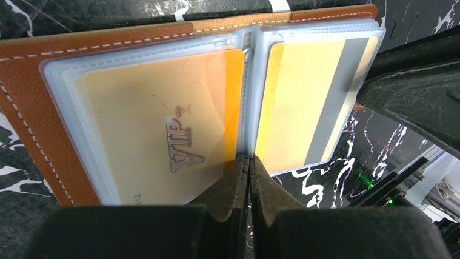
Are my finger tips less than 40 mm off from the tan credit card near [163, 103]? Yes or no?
no

